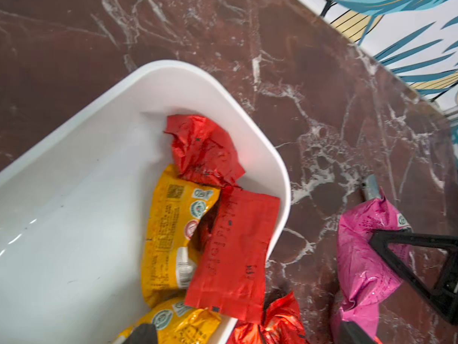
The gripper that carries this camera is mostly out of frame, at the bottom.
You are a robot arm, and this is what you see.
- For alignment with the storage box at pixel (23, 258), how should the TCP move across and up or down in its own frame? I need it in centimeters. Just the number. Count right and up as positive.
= [-15.7, -3.2]
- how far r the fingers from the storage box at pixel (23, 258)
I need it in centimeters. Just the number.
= 17.7
